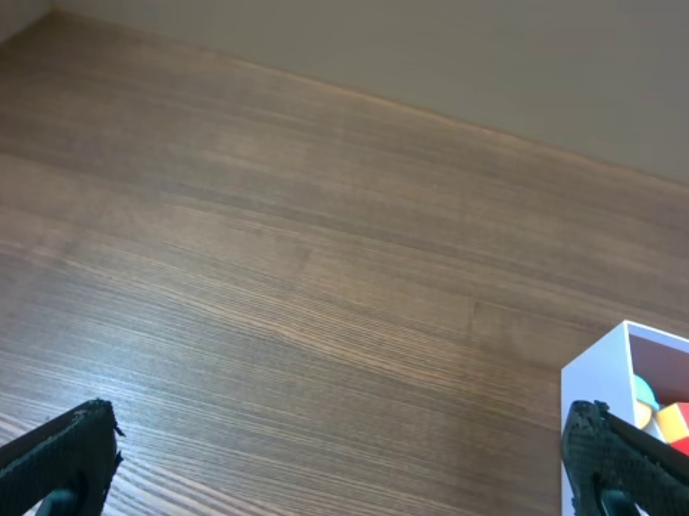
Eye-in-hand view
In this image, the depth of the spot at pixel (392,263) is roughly 45.6 cm.
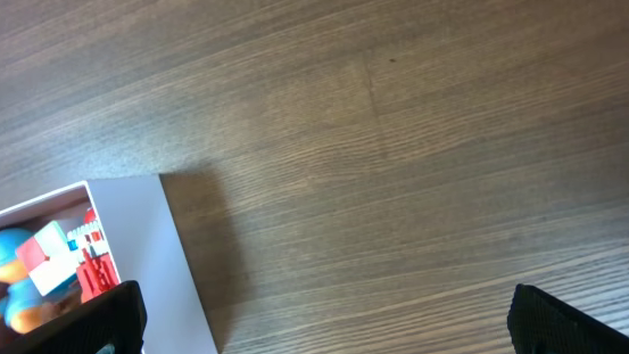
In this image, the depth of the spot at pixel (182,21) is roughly 35.3 cm.
